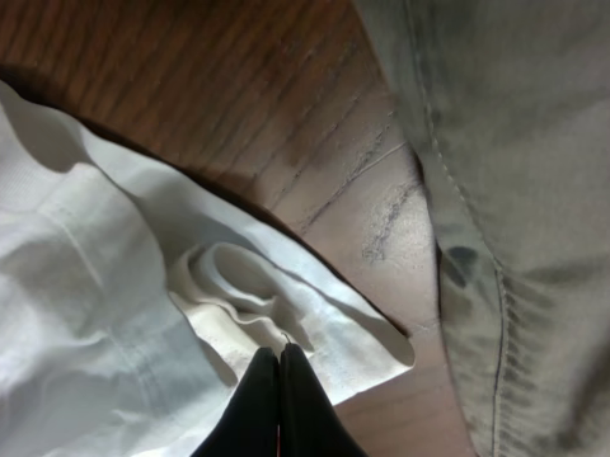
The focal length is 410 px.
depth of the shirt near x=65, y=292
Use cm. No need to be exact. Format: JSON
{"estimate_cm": 13}
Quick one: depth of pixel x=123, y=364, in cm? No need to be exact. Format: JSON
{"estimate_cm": 15}
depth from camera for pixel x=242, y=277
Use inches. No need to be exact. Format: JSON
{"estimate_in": 5}
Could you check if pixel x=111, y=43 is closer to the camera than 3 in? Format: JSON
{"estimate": false}
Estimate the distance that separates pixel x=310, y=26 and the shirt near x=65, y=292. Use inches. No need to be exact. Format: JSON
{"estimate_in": 4}
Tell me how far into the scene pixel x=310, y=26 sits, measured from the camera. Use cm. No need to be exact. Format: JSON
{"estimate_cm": 10}
